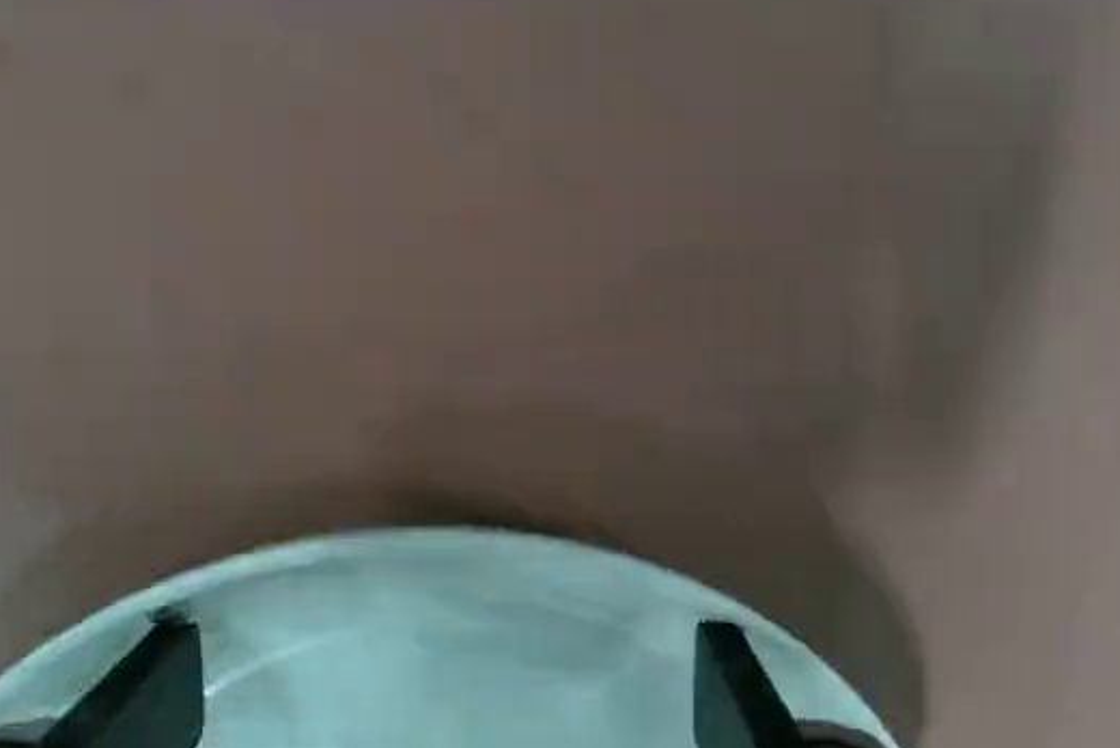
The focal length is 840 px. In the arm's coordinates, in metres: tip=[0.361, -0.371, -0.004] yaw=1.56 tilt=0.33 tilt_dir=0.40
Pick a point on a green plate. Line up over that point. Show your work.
Green plate: pixel (434, 695)
Where the gripper would land: (454, 630)
Error right in the picture ~ -0.004 m
Error up in the picture ~ -0.008 m
Picture right, in the arm's axes = (cos(yaw), sin(yaw)) = (cos(1.56), sin(1.56)) = (0.011, 1.000)
Picture up, in the arm's axes = (-sin(yaw), cos(yaw)) = (-1.000, 0.011)
Move = error right * picture right + error up * picture up = -0.004 * (0.011, 1.000) + (-0.008) * (-1.000, 0.011) = (0.008, -0.004) m
Target = tip + move = (0.361, -0.371) + (0.008, -0.004) = (0.369, -0.375) m
Distance to move = sqrt(0.008**2 + (-0.004)**2) = 0.009 m
Lined up before the move (within 0.02 m)? 0.009 < 0.02, so yes
